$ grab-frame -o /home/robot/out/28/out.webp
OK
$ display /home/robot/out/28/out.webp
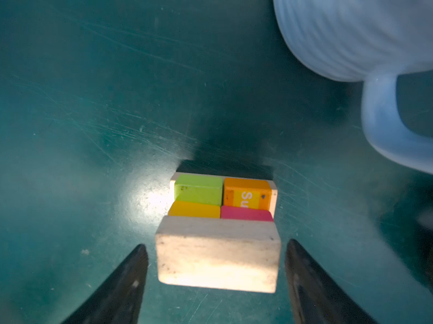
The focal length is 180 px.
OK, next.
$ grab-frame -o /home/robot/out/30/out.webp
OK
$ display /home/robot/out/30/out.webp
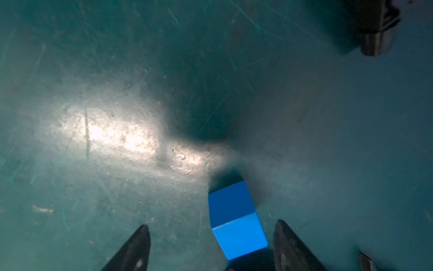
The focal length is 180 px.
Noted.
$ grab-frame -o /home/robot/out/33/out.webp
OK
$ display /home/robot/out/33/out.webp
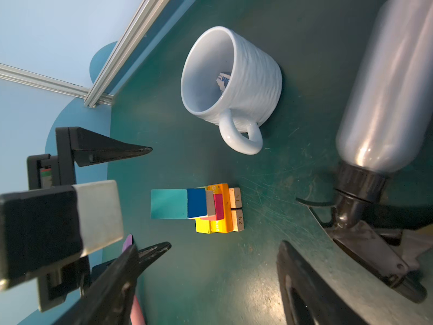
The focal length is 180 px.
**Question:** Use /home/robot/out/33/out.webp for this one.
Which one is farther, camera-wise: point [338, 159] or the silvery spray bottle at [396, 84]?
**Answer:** point [338, 159]

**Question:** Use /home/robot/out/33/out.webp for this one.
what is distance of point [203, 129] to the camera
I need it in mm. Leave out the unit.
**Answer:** 320

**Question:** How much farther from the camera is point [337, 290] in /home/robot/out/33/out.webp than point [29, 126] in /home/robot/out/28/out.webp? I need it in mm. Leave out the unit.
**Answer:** 49

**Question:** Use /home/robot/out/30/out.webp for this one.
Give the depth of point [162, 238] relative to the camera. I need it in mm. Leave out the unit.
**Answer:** 148

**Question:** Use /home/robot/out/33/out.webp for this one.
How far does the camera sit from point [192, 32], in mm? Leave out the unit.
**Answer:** 360

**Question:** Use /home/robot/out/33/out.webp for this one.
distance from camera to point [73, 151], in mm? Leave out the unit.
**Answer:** 172

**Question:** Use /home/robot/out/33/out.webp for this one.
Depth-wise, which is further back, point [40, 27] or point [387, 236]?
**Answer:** point [40, 27]

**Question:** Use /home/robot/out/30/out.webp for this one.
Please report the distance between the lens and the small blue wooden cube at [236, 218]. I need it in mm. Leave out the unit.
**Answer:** 109

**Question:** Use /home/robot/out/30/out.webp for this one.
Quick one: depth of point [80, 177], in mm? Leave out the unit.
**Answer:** 120

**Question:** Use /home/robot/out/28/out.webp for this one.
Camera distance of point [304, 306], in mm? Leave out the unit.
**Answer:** 83

